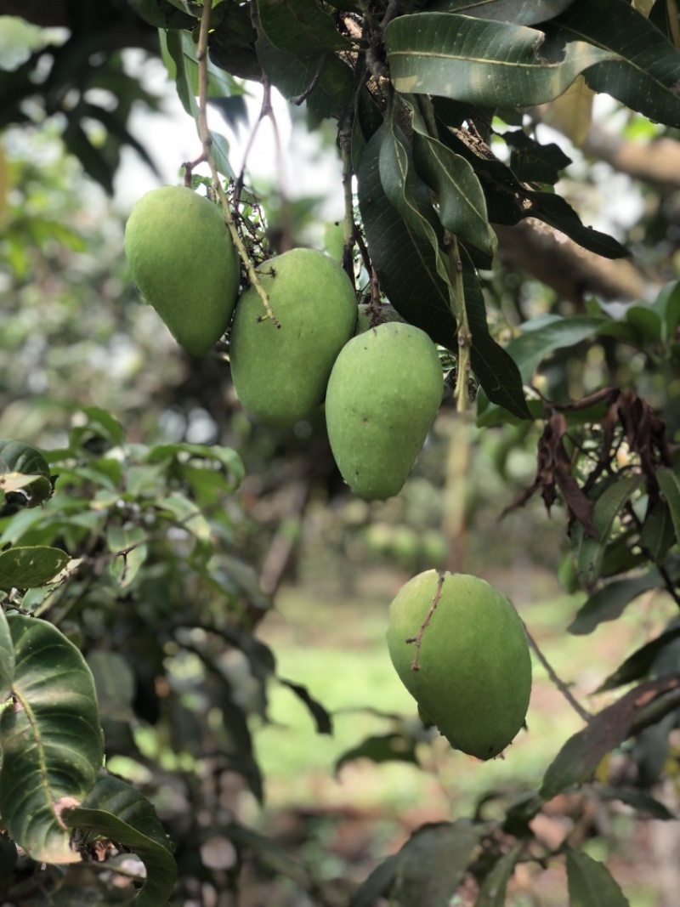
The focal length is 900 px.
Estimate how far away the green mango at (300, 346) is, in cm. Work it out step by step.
Edges: (292, 249), (292, 422)
Physical size ~ 11.6 cm
Size in pixels = 422 - 249 = 173 px
Depth = focal length * physical size / size in pixels = 900 * 11.6 / 173 = 60.3 cm
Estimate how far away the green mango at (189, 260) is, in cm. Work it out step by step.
Edges: (155, 189), (208, 350)
Physical size ~ 11.4 cm
Size in pixels = sqrt((208 - 155)**2 + (350 - 189)**2) = 169 px
Depth = focal length * physical size / size in pixels = 900 * 11.4 / 169 = 60.7 cm
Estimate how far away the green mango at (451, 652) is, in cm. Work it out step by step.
Edges: (466, 574), (466, 754)
Physical size ~ 11.6 cm
Size in pixels = 754 - 574 = 180 px
Depth = focal length * physical size / size in pixels = 900 * 11.6 / 180 = 58.0 cm
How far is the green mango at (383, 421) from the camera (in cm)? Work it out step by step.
Edges: (418, 328), (351, 490)
Physical size ~ 11.0 cm
Size in pixels = sqrt((418 - 351)**2 + (490 - 328)**2) = 175 px
Depth = focal length * physical size / size in pixels = 900 * 11.0 / 175 = 56.6 cm
